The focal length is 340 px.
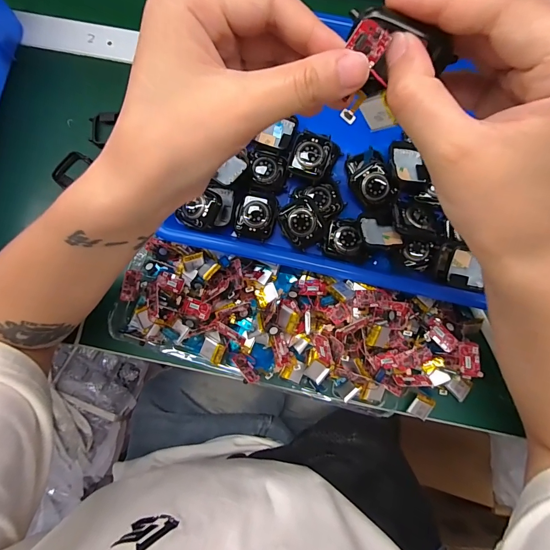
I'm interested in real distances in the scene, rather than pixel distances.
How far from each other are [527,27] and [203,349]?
28.9 cm

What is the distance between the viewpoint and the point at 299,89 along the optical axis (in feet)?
0.43

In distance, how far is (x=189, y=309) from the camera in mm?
306

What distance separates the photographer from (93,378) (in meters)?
0.86

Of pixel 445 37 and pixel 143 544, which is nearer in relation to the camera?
pixel 445 37

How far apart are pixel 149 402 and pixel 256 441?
0.532 ft

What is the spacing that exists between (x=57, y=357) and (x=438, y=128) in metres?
0.98

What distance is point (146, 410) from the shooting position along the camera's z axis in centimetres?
48.1

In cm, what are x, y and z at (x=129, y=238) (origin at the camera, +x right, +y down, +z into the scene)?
(-8.0, -2.0, 18.8)

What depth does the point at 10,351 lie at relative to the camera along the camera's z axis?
0.24 meters

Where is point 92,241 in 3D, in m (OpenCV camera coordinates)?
(-0.094, -0.018, 0.176)

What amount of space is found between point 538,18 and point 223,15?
108 millimetres

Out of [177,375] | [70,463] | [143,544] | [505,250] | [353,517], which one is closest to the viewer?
[505,250]

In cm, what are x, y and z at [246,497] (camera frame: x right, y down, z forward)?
(-2.2, 16.8, 27.1)

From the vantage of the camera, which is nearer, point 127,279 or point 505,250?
point 505,250

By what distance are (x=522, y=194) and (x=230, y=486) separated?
0.908 feet

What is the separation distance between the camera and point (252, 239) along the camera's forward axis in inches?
12.39

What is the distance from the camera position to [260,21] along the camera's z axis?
0.435ft

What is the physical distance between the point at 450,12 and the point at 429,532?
1.548 ft

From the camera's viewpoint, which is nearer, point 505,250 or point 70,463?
point 505,250

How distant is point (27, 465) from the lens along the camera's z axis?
23.1 cm

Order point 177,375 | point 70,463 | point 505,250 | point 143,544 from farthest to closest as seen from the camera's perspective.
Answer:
point 70,463
point 177,375
point 143,544
point 505,250

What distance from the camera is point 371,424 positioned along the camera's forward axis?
1.441 feet
